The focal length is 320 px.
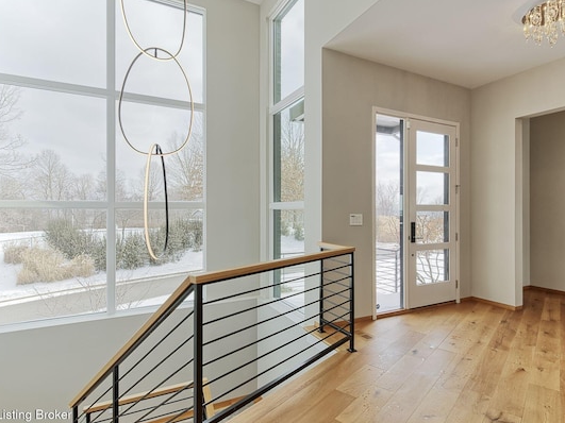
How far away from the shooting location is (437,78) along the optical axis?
3.86m

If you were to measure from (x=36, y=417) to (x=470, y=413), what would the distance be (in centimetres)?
459

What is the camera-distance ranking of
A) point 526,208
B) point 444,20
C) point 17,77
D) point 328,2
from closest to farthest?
point 444,20, point 328,2, point 17,77, point 526,208

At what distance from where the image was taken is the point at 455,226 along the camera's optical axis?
4.09 m

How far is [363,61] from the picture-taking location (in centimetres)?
341

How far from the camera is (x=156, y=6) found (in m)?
4.53

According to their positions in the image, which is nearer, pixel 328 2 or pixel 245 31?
pixel 328 2

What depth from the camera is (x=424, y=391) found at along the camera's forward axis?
2106 mm

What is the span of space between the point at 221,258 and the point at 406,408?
11.1ft

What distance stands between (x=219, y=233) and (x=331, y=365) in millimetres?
2797

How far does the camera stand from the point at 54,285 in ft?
13.2

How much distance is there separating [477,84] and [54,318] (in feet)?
20.2

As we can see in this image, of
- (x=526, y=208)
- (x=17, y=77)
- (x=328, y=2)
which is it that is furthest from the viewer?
(x=526, y=208)

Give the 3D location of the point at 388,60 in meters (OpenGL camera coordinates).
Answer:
(1.17, 1.67, -3.42)

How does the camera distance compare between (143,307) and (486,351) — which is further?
(143,307)

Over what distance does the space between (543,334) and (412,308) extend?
1.24 m

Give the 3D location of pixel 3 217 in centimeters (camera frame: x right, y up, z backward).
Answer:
(-324, -7, -381)

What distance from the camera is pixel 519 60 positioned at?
334cm

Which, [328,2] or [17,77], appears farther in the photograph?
[17,77]

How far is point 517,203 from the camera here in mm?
3727

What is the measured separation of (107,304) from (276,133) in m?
3.29

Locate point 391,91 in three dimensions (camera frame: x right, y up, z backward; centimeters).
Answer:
(125, 138, -358)

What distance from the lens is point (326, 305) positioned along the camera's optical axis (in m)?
3.25
